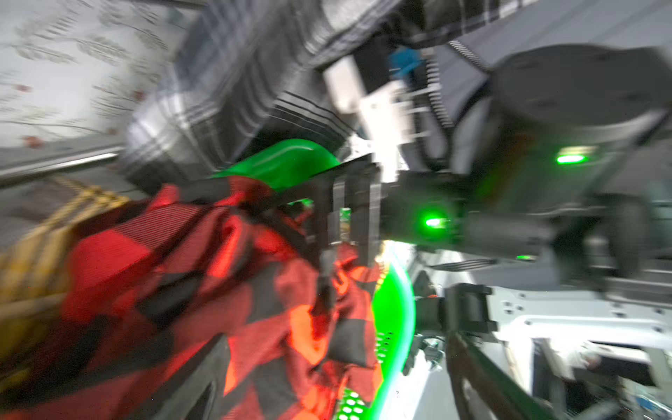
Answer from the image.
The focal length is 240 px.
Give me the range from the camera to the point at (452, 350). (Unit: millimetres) I'd say 89 millimetres.
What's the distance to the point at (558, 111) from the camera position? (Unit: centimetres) 8.9 centimetres.
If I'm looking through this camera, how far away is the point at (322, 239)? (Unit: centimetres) It's 14.8 centimetres away.
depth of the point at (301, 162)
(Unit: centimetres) Depth: 26.6 centimetres.
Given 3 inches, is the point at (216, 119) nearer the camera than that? no
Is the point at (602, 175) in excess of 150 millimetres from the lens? no
